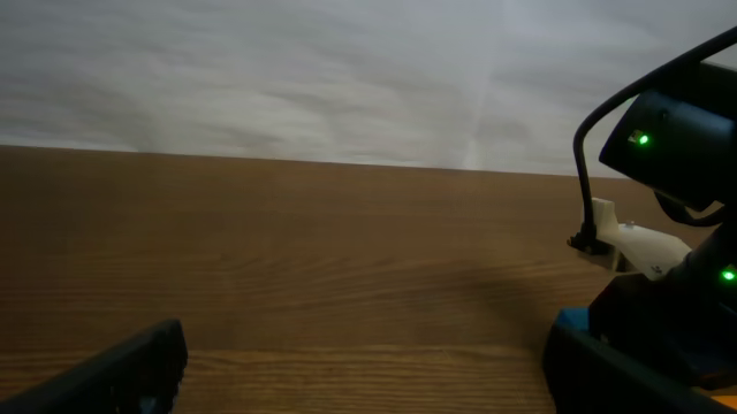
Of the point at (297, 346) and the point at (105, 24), the point at (105, 24) is higher.
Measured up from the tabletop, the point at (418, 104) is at 4.2 in.
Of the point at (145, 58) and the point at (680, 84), the point at (680, 84) is higher.
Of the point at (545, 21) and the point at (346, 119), the point at (545, 21) is higher.
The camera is 10.0 in above the tabletop.
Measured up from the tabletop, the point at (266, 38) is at 7.3 in.
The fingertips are 6.9 in off the tabletop.
